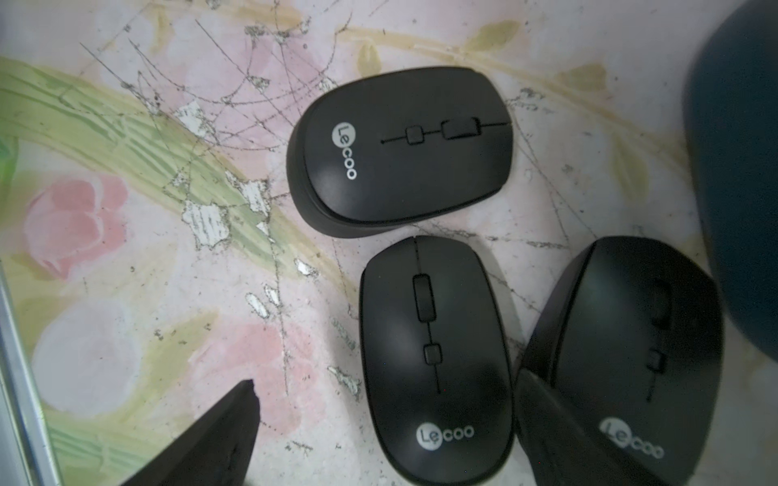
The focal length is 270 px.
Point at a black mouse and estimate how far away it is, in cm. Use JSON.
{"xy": [401, 149], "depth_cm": 10.2}
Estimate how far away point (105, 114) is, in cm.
14.9
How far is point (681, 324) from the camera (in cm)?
9.7
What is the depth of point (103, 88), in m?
0.150
